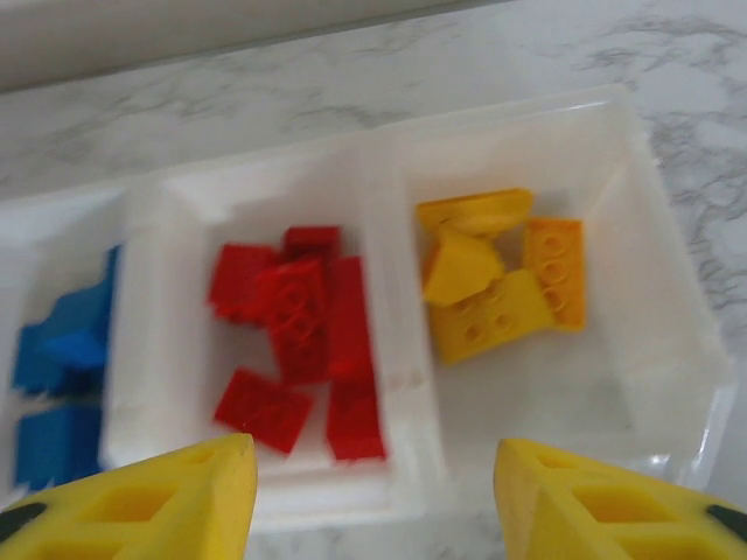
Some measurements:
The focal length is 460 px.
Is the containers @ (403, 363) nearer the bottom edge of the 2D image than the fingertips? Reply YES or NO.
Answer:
NO.
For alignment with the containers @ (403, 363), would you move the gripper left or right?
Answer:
It's right for the containers @ (403, 363).
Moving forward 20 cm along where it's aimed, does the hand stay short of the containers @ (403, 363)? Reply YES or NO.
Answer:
NO
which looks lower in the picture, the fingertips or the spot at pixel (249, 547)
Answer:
In the picture, the spot at pixel (249, 547) appears lower than the fingertips.
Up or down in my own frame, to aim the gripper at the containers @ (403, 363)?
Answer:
It's down.
